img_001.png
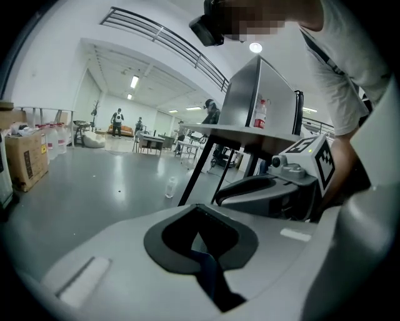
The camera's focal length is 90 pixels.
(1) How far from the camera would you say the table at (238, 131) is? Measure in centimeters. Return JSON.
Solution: {"answer_cm": 29.2}
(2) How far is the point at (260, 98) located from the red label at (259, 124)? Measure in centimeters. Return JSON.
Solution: {"answer_cm": 29.3}
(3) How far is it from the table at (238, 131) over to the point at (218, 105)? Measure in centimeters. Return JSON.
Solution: {"answer_cm": 416.5}
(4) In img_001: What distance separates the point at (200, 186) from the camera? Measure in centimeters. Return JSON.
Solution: {"answer_cm": 154.4}
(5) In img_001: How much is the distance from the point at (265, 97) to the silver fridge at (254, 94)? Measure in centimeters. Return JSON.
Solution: {"answer_cm": 39.7}
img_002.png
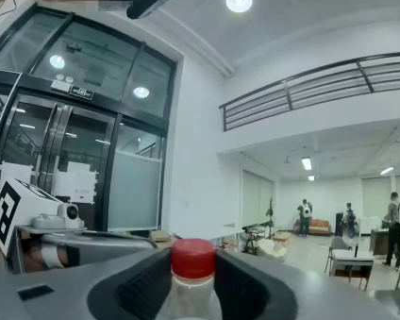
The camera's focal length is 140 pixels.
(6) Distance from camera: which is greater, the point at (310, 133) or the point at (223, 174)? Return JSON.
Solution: {"answer": "point at (223, 174)"}
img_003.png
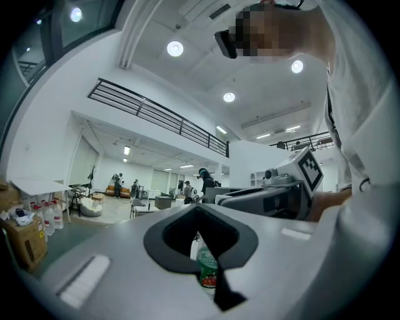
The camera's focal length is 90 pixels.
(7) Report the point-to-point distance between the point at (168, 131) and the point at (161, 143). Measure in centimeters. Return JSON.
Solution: {"answer_cm": 45.6}
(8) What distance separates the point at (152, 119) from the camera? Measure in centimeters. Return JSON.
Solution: {"answer_cm": 276.3}
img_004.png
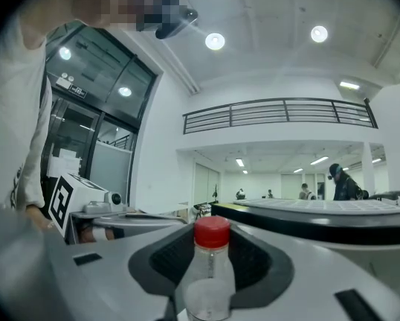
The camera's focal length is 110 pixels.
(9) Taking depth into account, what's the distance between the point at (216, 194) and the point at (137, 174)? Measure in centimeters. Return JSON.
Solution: {"answer_cm": 431.6}
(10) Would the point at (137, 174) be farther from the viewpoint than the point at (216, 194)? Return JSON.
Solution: {"answer": false}
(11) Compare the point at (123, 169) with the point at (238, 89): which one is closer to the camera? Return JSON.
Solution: {"answer": "point at (123, 169)"}
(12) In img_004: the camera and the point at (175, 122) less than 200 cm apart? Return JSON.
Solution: {"answer": false}
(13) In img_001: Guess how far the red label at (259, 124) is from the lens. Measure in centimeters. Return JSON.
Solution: {"answer_cm": 48.5}
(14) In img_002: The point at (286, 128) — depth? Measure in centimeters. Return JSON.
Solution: {"answer_cm": 230.3}
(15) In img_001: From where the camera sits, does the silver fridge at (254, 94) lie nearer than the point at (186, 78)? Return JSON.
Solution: {"answer": true}
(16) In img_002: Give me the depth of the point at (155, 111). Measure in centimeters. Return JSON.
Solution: {"answer_cm": 272.1}
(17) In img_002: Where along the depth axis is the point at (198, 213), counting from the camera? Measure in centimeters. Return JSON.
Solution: {"answer_cm": 264.4}
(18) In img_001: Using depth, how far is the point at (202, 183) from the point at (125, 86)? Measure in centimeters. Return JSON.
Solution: {"answer_cm": 593.5}
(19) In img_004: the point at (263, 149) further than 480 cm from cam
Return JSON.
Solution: {"answer": false}
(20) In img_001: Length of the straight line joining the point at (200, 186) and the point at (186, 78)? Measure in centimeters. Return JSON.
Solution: {"answer_cm": 298.2}
